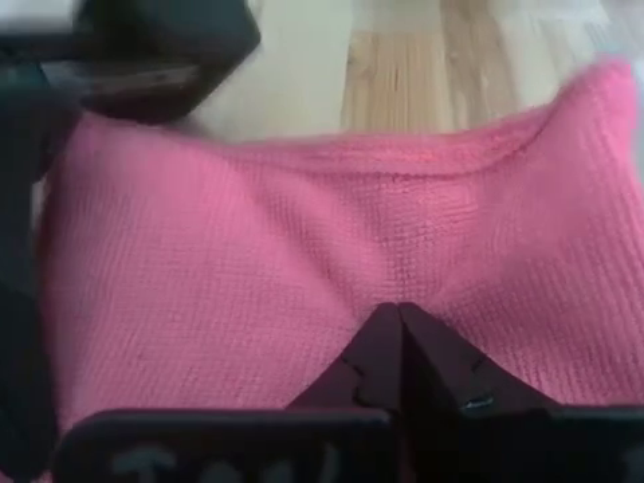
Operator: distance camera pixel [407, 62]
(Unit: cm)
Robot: 19.0 cm
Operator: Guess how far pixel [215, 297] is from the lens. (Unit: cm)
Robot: 11.2 cm
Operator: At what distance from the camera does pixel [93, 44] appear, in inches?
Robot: 4.4 in
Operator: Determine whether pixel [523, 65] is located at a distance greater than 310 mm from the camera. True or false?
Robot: False
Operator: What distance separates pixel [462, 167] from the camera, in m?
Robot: 0.133 m
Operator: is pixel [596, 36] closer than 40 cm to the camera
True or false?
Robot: True
